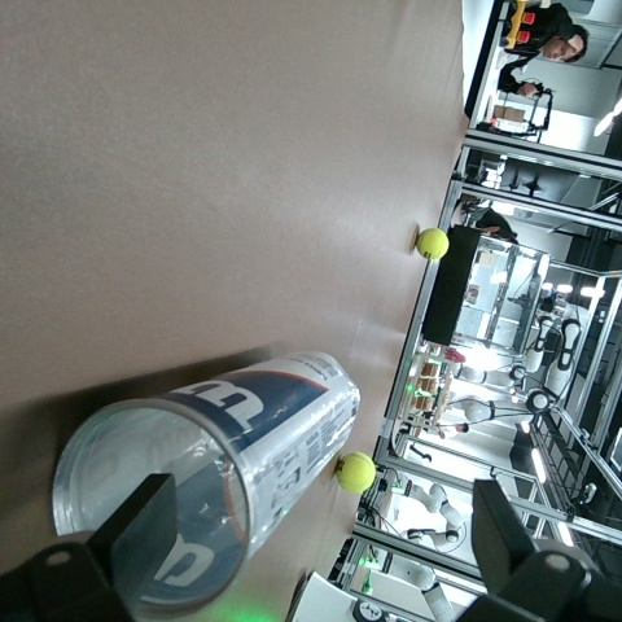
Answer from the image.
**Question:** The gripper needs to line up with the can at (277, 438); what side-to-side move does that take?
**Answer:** left: 2.2 cm

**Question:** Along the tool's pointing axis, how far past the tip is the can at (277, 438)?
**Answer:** roughly 4.2 cm

